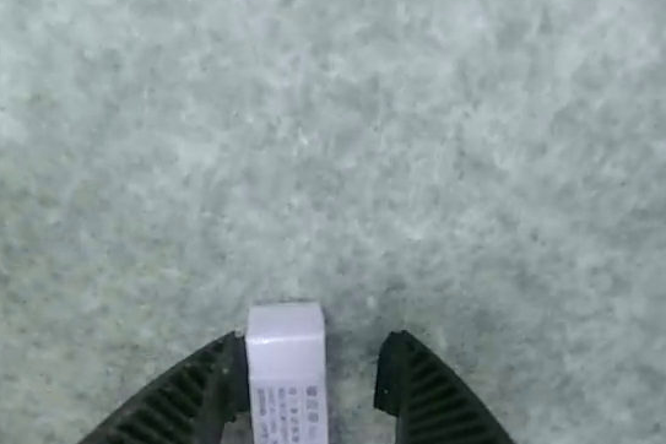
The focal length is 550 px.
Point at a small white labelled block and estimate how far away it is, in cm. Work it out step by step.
Location: (292, 433)
Opposite edges: (253, 434), (327, 431)
Apparent size = √((327 − 253)² + (434 − 431)²) = 74 px
Actual size ≈ 1.6 cm
Depth = focal length × actual size / apparent size = 550 × 1.6 / 74 = 11.9 cm
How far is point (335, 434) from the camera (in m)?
0.131
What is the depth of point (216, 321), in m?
0.119
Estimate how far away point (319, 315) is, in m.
0.115
